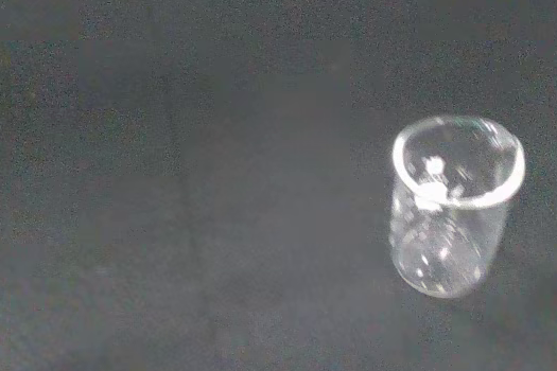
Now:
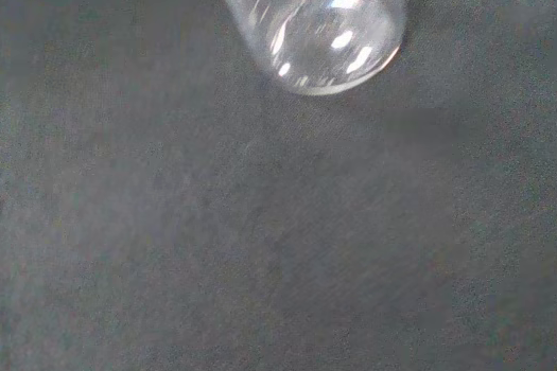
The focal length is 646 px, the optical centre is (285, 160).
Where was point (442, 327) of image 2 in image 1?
out of view
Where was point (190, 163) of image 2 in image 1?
[350, 319]
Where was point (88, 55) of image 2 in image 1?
[266, 221]
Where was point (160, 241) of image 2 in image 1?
[335, 370]
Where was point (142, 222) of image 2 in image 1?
[321, 354]
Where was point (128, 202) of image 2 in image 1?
[310, 338]
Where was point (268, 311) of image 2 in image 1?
out of view
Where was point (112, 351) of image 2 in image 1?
out of view
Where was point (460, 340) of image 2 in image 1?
out of view
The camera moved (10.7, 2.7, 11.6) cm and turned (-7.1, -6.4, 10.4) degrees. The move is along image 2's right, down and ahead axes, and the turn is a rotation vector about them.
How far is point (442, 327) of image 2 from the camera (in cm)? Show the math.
Same point in image 1: out of view, so can't triangulate
Depth by eye: about 15.4 cm
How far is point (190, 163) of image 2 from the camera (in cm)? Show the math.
Same point in image 1: (350, 319)
Lens distortion: small
Without the rotation = (350, 319) rotated by (7.1, 6.4, -10.4) degrees = (442, 218)
Parallax in x = 442 - 190 = 252 px
Pixels from centre = 442 - 285 = 157 px
Depth = (focal length * move right - pixels from centre * move ahead) / parallax = (646 * 10.7 - 157 * 11.6) / 252 = (6912.2 - 1821.2) / 252 = 5091 / 252 = 20.2 cm
